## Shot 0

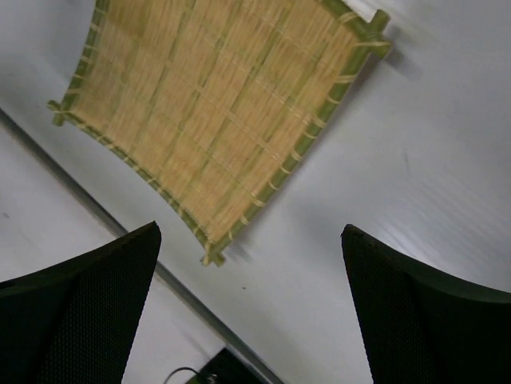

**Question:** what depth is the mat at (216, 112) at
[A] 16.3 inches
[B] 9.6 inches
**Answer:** [B] 9.6 inches

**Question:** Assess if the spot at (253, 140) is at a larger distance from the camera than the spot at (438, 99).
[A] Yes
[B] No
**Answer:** [A] Yes

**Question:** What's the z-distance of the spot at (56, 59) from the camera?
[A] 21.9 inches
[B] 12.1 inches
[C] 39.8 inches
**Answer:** [B] 12.1 inches

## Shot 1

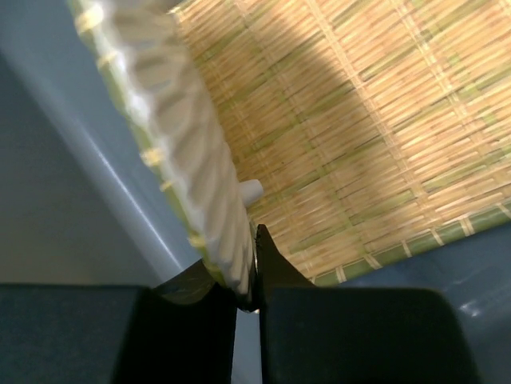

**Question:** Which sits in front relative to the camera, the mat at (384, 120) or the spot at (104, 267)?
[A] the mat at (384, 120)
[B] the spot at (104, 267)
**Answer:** [A] the mat at (384, 120)

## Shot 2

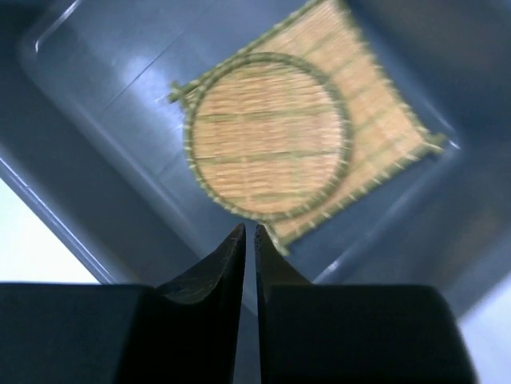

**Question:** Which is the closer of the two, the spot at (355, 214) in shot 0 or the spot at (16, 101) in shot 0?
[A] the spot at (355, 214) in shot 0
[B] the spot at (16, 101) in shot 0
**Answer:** [A] the spot at (355, 214) in shot 0

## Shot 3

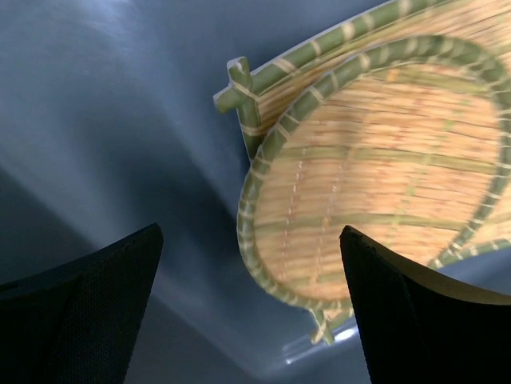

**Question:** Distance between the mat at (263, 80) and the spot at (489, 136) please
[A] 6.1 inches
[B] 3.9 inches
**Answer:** [A] 6.1 inches

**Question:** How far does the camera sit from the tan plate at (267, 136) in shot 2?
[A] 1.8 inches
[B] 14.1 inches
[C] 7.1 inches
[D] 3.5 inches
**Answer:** [B] 14.1 inches

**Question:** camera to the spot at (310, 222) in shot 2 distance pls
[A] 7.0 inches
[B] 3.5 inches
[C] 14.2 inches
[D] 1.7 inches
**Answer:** [C] 14.2 inches

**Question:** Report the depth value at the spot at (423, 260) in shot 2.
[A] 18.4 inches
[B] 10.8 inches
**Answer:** [B] 10.8 inches

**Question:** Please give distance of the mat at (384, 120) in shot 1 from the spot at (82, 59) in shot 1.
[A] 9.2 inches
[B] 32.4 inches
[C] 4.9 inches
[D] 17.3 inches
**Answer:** [A] 9.2 inches

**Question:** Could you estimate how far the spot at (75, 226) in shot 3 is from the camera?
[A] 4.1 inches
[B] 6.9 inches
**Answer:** [B] 6.9 inches

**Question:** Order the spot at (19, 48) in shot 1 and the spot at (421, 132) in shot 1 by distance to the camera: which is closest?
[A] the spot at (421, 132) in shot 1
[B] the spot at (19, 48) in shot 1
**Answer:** [A] the spot at (421, 132) in shot 1

